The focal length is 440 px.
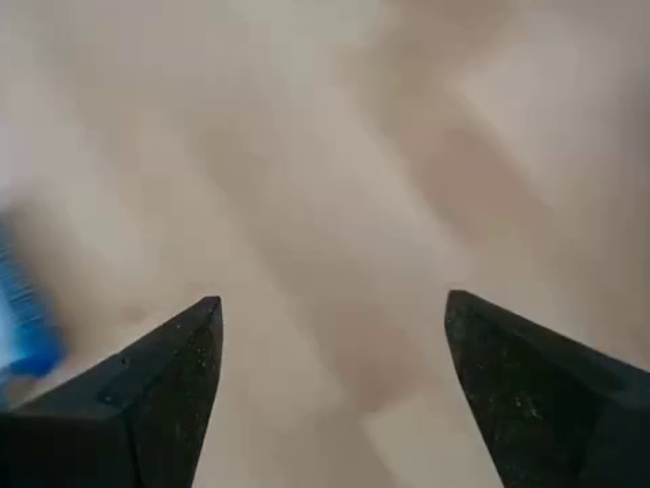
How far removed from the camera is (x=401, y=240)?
9.16 inches

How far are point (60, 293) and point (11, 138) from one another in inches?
4.37

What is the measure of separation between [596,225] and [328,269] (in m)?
0.131

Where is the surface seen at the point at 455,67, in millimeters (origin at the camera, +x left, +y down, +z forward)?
(-67, -92, 233)

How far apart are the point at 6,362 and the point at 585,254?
0.304 m

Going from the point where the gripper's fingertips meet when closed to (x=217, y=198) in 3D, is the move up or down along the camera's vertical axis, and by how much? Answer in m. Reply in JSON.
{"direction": "up", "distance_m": 0.045}

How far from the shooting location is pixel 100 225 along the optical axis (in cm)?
26.4

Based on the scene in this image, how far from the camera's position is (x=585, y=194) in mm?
220

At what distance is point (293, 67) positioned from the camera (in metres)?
0.247

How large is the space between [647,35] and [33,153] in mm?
352

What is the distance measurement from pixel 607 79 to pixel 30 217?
0.339 metres

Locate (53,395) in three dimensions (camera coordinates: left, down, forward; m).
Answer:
(0.038, 0.021, 0.058)

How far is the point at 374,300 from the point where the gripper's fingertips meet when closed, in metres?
0.126

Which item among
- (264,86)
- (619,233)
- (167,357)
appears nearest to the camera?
(167,357)

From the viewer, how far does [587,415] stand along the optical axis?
0.213 feet

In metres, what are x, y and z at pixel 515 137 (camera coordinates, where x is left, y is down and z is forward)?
(-0.095, -0.053, 0.226)

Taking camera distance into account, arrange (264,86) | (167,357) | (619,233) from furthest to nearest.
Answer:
(264,86) → (619,233) → (167,357)

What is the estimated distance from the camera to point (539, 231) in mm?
222

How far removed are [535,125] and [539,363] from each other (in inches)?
7.23

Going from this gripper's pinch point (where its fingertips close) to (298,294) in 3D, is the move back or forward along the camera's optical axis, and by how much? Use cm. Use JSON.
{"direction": "forward", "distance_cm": 13.1}

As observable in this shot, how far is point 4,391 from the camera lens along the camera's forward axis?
9.51 inches

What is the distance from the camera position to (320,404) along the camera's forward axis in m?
0.235

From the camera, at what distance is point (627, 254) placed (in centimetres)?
21.5

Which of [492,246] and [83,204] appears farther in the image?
[83,204]

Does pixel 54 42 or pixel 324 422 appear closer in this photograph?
pixel 324 422

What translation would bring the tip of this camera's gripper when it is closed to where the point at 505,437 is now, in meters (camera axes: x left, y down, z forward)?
(-0.032, 0.018, -0.025)
